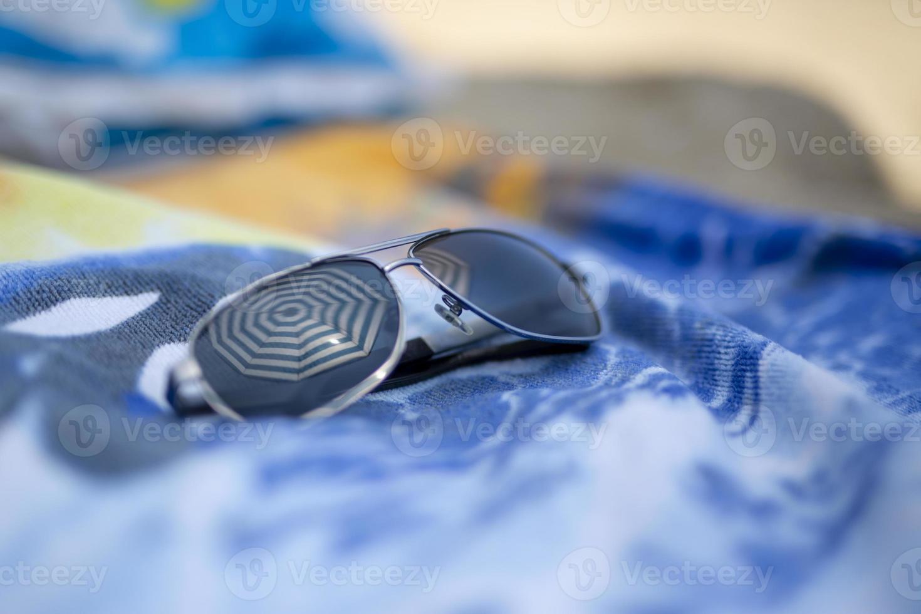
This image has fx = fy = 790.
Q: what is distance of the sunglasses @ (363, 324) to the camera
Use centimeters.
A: Somewhere near 24.0 centimeters.
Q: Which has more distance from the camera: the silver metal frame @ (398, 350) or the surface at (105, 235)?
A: The surface at (105, 235) sits farther back.
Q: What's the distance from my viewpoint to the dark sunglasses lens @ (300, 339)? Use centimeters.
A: 22.7 centimeters.
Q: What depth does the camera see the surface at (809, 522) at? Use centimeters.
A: I'd say 19.6 centimeters.
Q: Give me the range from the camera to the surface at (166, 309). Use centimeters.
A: It's about 24.9 centimeters away.
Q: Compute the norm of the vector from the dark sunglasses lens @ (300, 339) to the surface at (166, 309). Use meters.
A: Estimated: 0.052 meters.
